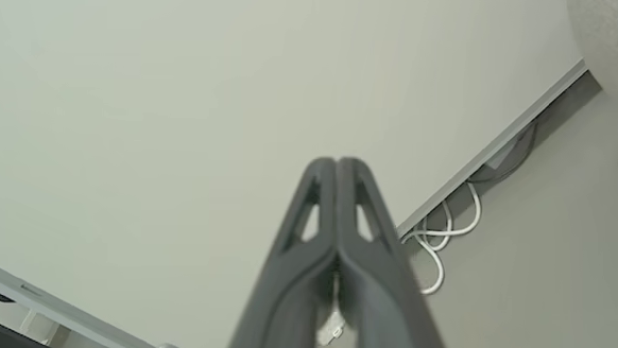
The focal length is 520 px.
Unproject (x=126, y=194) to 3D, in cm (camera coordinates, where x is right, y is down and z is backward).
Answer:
(-29.1, 3.2, -85.1)

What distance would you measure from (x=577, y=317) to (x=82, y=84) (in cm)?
72.8

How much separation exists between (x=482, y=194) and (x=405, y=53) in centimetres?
30.7

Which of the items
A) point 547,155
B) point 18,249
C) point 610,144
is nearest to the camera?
point 610,144

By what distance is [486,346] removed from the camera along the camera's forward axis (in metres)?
0.71

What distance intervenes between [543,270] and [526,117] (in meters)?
0.24

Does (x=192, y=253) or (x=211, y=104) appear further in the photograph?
(x=192, y=253)

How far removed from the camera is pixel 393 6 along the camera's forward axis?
0.70 metres

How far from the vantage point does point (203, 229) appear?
89.1cm

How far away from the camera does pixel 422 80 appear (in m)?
0.76

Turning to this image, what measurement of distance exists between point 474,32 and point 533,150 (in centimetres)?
24.7

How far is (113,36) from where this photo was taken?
716 millimetres

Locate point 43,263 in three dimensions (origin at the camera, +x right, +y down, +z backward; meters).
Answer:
(-0.456, 0.153, -0.924)

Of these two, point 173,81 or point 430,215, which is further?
point 430,215

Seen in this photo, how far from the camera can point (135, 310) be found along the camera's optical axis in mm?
987

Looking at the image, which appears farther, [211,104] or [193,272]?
[193,272]

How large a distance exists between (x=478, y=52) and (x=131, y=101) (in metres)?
0.51

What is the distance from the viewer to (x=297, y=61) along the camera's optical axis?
2.417ft

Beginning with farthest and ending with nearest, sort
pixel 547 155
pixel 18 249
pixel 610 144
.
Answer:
pixel 18 249, pixel 547 155, pixel 610 144

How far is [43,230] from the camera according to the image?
2.910ft

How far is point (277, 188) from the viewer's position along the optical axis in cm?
84.8

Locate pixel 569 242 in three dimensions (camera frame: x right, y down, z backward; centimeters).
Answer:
(35.2, 9.3, -68.8)

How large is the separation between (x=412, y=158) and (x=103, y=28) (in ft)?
1.60
